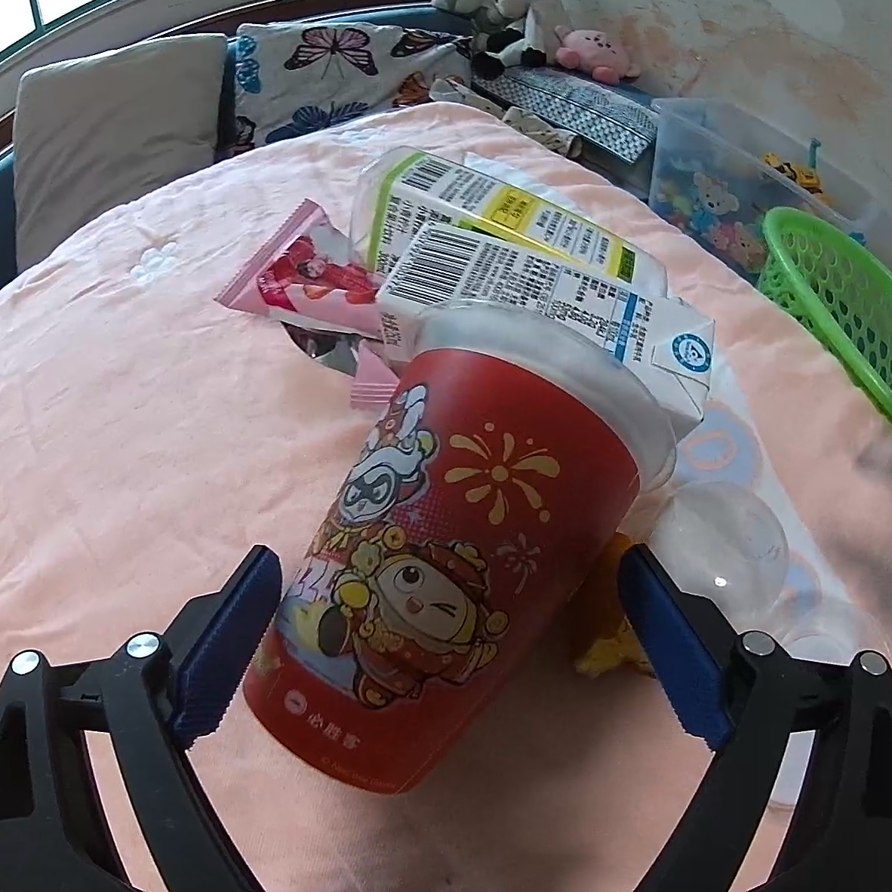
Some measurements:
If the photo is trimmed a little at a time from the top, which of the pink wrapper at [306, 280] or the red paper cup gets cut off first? The pink wrapper.
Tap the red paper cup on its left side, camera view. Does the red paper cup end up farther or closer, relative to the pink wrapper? Farther.
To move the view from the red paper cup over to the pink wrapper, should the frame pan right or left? Left.
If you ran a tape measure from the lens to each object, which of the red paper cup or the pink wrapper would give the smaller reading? The red paper cup.
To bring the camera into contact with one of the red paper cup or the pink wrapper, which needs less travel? The red paper cup.
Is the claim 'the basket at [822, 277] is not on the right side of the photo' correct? No.
